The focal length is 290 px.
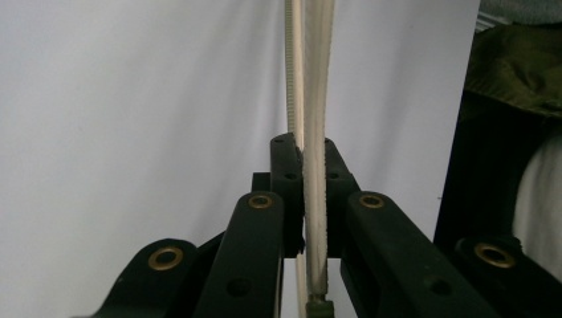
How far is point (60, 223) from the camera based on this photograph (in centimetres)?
15.6

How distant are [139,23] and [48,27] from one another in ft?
0.192

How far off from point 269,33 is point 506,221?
0.220 meters

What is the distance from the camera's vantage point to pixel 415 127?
0.193m

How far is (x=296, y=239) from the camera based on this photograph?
0.277 feet

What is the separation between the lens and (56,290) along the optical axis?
0.146 meters

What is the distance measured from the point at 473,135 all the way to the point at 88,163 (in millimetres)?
279

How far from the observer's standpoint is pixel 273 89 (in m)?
0.192

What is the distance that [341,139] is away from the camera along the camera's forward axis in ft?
0.606

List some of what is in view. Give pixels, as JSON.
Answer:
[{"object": "hanger", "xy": [317, 100]}]

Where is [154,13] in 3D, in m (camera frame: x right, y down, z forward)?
(-0.089, -0.103, 0.202)

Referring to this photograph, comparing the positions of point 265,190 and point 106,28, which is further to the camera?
point 106,28

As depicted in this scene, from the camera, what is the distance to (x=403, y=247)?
2.39 inches

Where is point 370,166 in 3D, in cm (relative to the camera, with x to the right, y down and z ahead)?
(5.6, 0.4, 18.1)

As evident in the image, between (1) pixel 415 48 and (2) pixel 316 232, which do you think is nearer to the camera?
(2) pixel 316 232

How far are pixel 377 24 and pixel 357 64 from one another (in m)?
0.041

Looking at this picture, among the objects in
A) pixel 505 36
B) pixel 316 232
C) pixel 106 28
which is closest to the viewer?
pixel 316 232

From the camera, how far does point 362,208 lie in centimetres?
7.4
